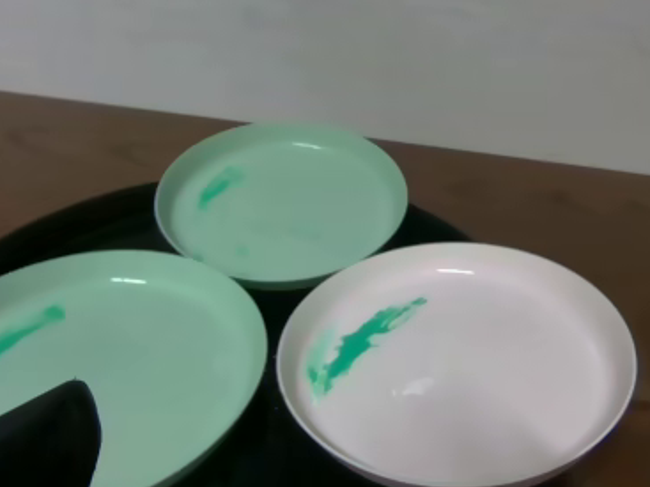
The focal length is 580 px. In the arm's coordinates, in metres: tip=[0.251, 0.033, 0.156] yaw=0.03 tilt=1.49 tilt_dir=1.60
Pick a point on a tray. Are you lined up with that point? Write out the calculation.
Tray: pixel (77, 232)
Spot straight below the gripper: below the image
Gap right in the image ~ -0.208 m
Gap up in the image ~ 0.285 m
Image right, in the arm's axes = (cos(yaw), sin(yaw)) = (cos(0.03), sin(0.03)) = (1.000, 0.030)
Image up, in the arm's axes = (-sin(yaw), cos(yaw)) = (-0.030, 1.000)
Move = gap right * image right + gap up * image up = -0.208 * (1.000, 0.030) + 0.285 * (-0.030, 1.000) = (-0.217, 0.279) m
Goal = tip + move = (0.251, 0.033) + (-0.217, 0.279) = (0.034, 0.312) m
Distance to move = sqrt((-0.217)**2 + 0.279**2) = 0.353 m
Lined up (within 0.02 m)? 0.353 >= 0.02, so no
